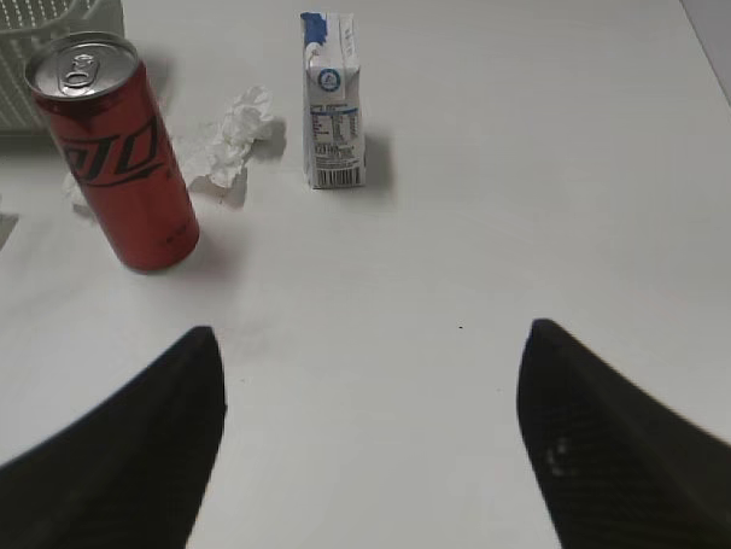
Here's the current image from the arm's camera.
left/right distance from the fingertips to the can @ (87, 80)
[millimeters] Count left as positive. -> 132
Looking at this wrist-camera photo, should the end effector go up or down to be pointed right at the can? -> up
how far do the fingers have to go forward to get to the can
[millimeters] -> 193
